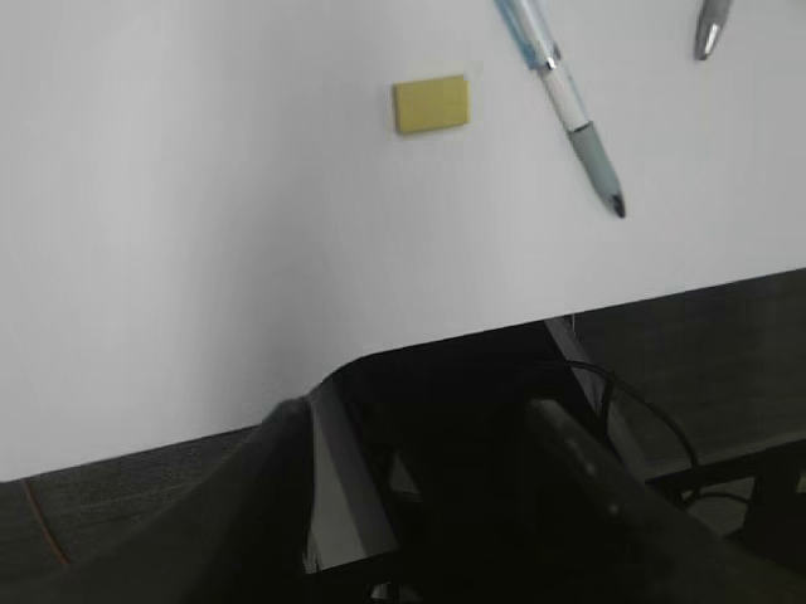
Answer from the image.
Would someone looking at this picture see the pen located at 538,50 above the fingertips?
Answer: yep
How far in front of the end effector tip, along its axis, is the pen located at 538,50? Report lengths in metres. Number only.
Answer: 0.194
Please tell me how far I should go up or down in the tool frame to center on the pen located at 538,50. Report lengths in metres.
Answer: up by 0.072
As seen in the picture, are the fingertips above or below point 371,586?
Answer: above
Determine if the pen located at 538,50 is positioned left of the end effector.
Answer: nope
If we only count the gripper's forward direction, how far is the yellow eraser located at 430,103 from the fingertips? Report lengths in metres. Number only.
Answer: 0.177
